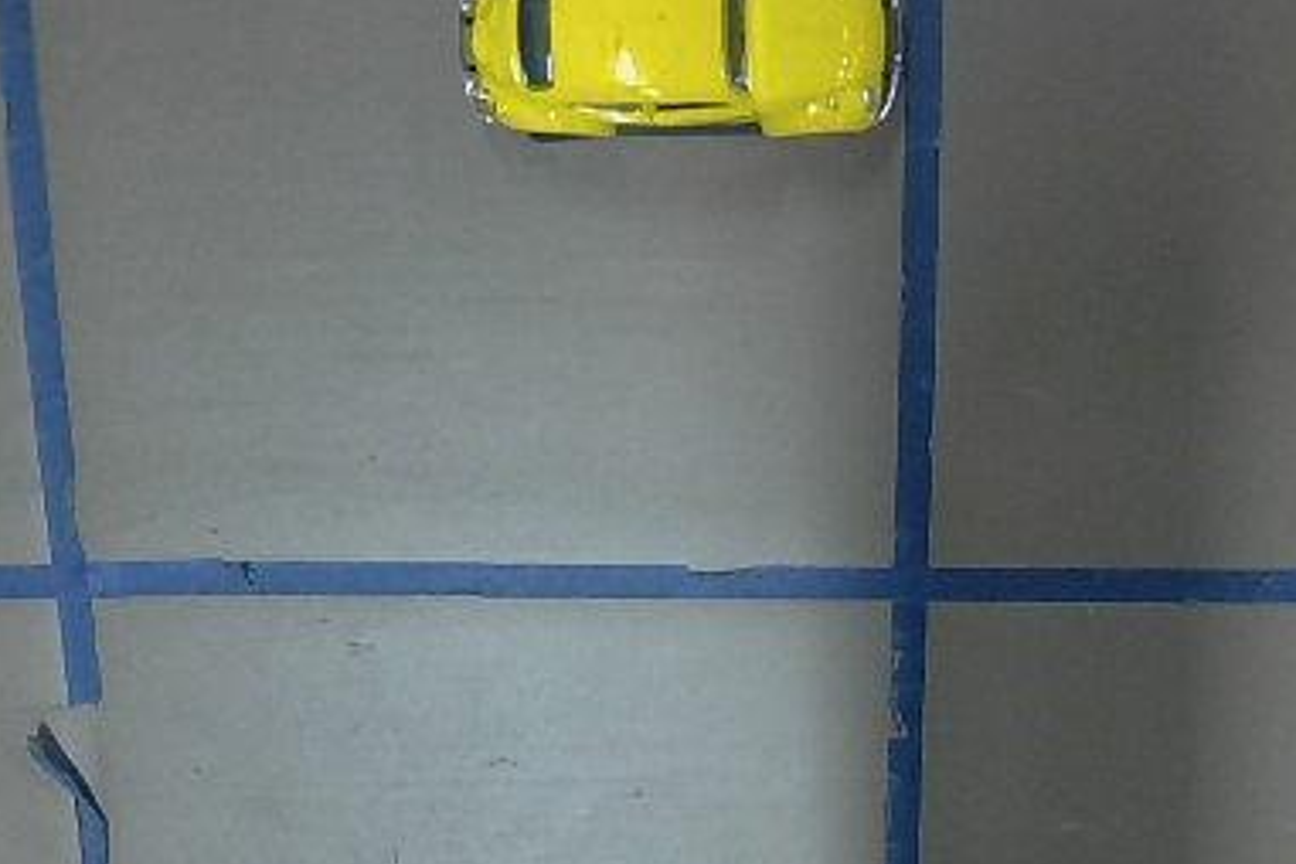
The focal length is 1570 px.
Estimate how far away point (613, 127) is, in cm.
40.5
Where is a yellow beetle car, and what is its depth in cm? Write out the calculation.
Position in the image: (590, 39)
Endpoints: (460, 42), (899, 36)
Apparent size = √((899 - 460)² + (42 - 36)²) = 439 px
Real size ≈ 11.2 cm
Depth = focal length × real size / apparent size = 1570 × 11.2 / 439 = 40.1 cm
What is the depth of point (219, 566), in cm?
45.1
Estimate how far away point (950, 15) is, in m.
0.417
